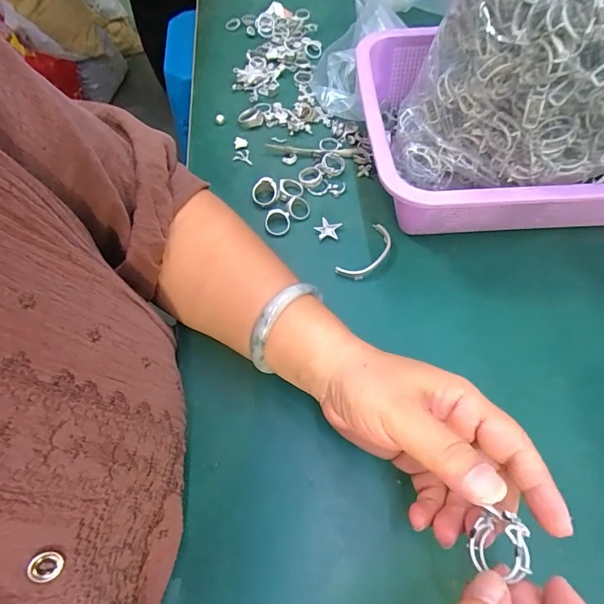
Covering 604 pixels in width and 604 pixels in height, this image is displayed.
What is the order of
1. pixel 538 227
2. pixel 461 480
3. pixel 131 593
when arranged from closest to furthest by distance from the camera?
pixel 461 480
pixel 131 593
pixel 538 227

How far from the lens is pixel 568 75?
0.236 metres

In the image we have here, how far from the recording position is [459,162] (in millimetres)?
315

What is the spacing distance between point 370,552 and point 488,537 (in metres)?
0.087

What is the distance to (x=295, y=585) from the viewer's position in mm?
250

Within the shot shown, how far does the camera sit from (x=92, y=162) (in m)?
0.217

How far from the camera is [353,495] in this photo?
0.880ft

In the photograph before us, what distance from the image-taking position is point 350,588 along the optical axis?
247mm

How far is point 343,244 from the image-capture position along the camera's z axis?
0.369 m

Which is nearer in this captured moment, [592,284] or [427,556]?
[427,556]

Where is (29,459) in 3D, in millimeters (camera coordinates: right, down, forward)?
(-111, 64, 164)

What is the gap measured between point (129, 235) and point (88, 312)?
7.0 centimetres

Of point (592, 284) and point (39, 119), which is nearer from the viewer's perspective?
point (39, 119)

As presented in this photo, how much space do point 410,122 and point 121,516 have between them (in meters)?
0.340

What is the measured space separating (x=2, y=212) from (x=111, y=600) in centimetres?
17.7

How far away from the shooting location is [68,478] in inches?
6.86

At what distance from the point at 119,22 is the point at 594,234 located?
182.8cm

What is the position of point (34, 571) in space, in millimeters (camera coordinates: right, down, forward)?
(-107, 108, 162)

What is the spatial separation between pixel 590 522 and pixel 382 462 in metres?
0.136

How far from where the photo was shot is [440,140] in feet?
1.042

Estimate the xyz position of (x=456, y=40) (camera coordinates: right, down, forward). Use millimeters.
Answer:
(110, -185, 286)

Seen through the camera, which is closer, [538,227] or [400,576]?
[400,576]

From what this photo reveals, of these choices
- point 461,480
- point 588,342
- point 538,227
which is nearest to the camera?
point 461,480
